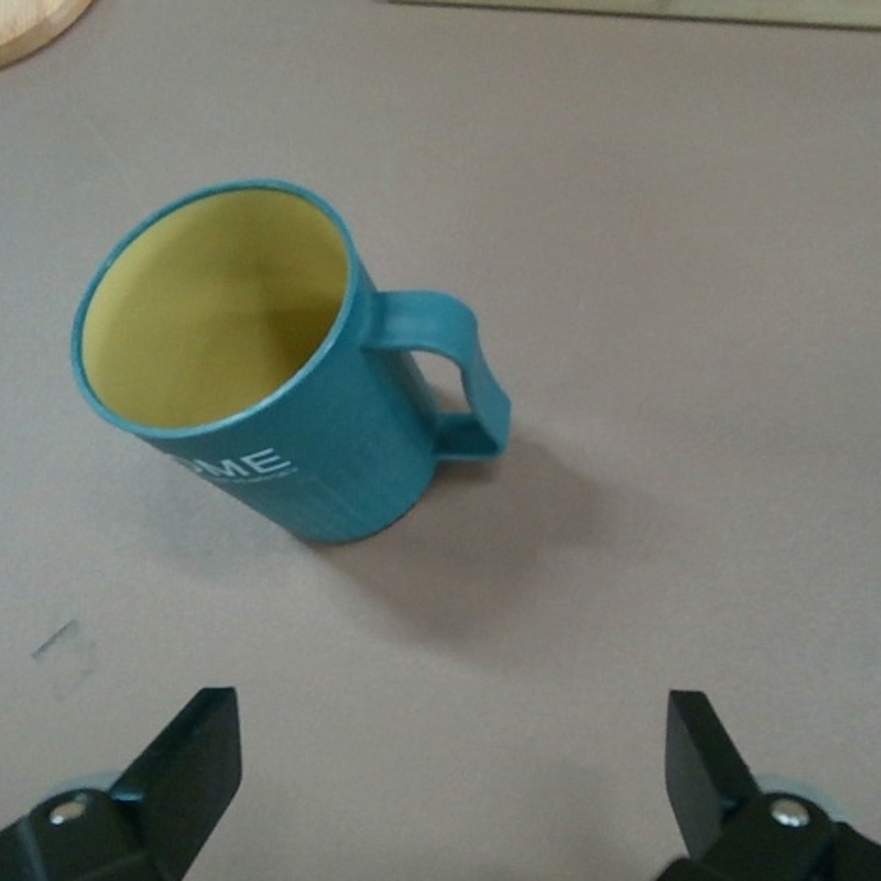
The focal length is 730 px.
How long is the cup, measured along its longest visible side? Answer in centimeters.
11.9 cm
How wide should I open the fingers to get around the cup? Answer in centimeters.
7.1 cm
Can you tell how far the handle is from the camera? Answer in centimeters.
19.0 cm
